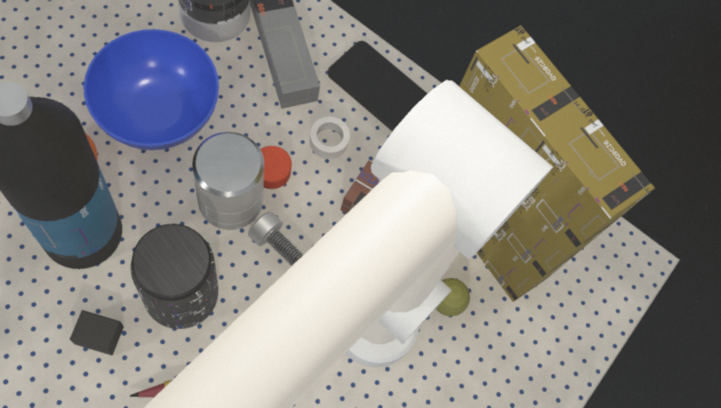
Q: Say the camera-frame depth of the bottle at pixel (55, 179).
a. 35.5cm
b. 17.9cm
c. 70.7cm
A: c
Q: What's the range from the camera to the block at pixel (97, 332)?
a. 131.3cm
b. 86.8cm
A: b
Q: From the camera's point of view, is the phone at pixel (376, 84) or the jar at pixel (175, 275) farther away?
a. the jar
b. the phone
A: b
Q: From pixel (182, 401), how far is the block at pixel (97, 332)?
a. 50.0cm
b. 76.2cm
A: a
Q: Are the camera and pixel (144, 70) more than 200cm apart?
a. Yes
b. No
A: b
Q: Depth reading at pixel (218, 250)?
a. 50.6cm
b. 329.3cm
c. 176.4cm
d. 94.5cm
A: d
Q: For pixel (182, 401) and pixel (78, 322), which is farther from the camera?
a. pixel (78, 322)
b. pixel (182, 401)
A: a
